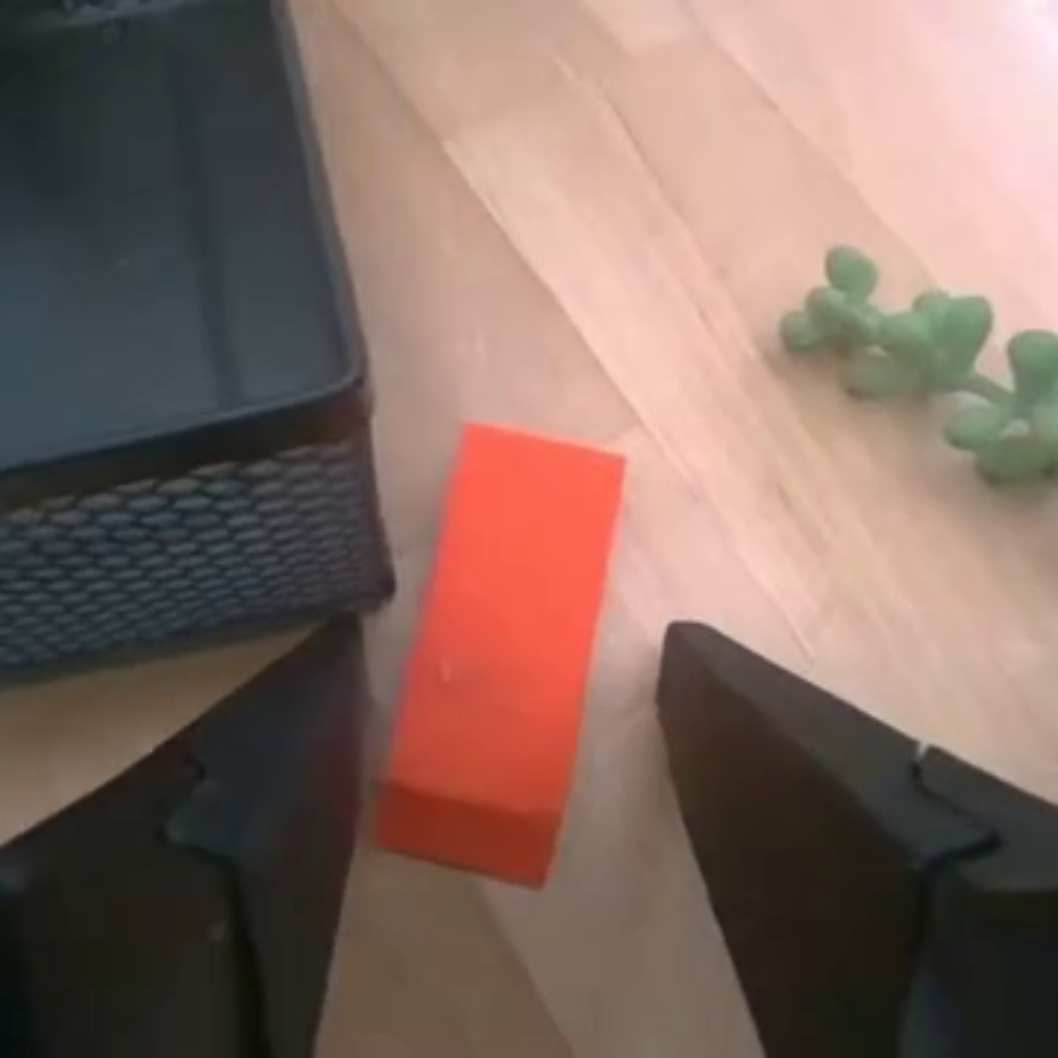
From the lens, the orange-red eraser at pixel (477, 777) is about 9.2 centimeters away.
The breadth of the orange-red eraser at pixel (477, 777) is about 1.7 centimeters.
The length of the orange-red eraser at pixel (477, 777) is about 4.5 centimeters.
